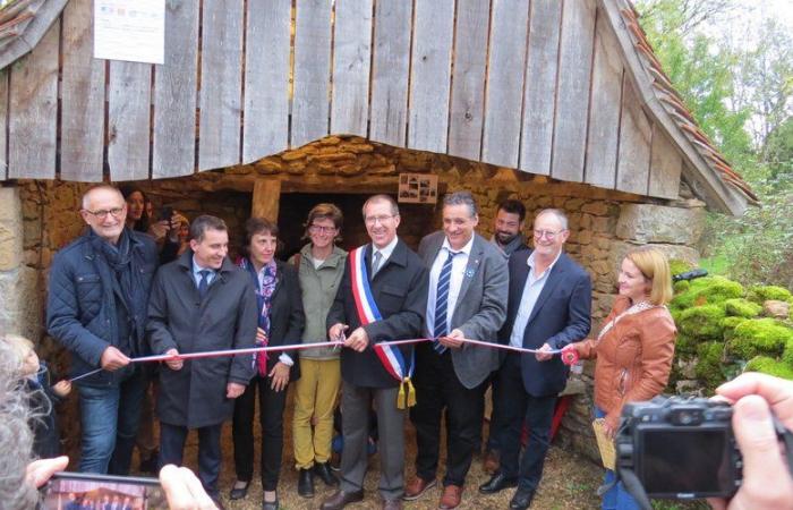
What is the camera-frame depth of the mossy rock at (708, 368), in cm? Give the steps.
Edges: (708, 341), (710, 389)
True size parallel to the image plane ≈ 29.1 cm
Size in the image = √((710 - 708)² + (389 - 341)²) = 48 px
Focal length ≈ 610 px
Distance from the camera = focal length × true size / size in the image = 610 × 29.1 / 48 = 369.8 cm
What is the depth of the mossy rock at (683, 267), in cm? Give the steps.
Edges: (670, 266), (694, 266)
True size parallel to the image plane ≈ 17.6 cm
Size in the image = 694 - 670 = 24 px
Distance from the camera = focal length × true size / size in the image = 610 × 17.6 / 24 = 447.3 cm
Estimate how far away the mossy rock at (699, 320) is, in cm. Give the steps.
Edges: (678, 317), (725, 317)
True size parallel to the image plane ≈ 28.8 cm
Size in the image = 725 - 678 = 47 px
Distance from the camera = focal length × true size / size in the image = 610 × 28.8 / 47 = 373.8 cm
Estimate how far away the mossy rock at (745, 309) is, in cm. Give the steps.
Edges: (724, 305), (761, 310)
True size parallel to the image plane ≈ 22.6 cm
Size in the image = √((761 - 724)² + (310 - 305)²) = 37 px
Distance from the camera = focal length × true size / size in the image = 610 × 22.6 / 37 = 372.6 cm
